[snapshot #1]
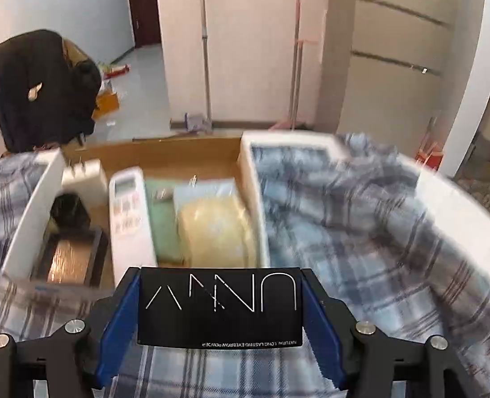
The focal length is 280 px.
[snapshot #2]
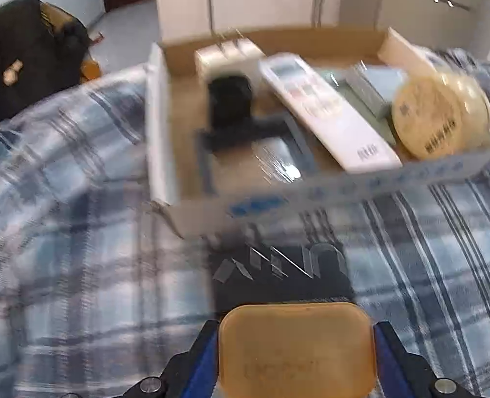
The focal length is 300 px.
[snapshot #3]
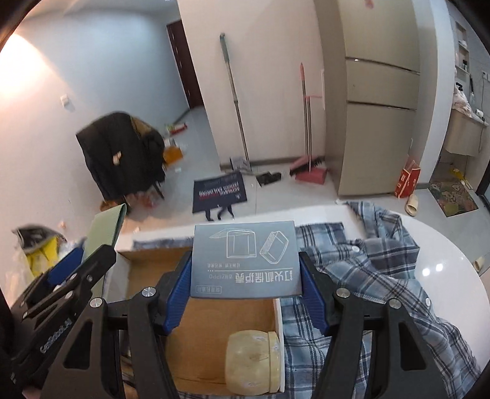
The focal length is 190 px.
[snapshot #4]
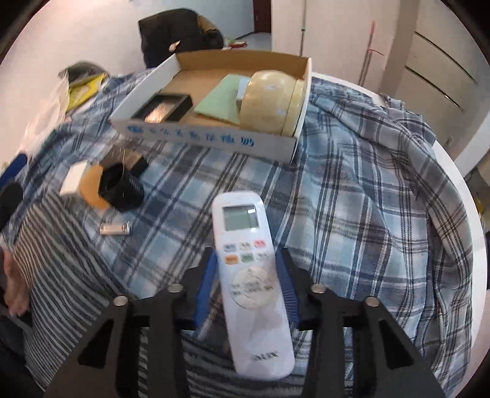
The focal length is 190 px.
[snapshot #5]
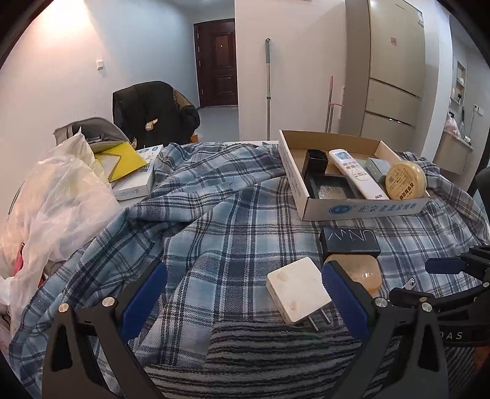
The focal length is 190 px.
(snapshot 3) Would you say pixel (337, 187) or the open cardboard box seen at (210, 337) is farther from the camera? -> pixel (337, 187)
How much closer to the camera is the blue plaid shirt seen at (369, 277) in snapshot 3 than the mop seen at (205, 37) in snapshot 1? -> 114.8 cm
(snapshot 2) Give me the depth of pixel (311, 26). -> around 25.3 cm
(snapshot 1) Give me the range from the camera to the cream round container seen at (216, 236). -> around 18.3 cm
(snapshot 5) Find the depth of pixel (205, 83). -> around 347.4 cm
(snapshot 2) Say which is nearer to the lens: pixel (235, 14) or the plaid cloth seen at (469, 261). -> the plaid cloth seen at (469, 261)
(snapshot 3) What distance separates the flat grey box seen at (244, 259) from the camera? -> around 10.5 cm
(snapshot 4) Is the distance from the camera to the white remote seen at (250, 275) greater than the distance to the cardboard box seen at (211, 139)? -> no
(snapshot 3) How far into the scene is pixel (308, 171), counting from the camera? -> around 143.5 cm
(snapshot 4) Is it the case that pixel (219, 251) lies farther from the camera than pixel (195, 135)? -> no
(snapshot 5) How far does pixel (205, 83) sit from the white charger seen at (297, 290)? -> around 445.9 cm
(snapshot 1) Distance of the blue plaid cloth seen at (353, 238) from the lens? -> around 27.0 cm
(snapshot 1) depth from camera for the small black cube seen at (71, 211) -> around 22.8 cm
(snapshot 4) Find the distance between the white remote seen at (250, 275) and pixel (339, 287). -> around 7.2 cm
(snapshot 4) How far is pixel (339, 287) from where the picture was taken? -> around 12.1 cm
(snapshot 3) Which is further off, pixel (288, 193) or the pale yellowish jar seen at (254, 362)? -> pixel (288, 193)
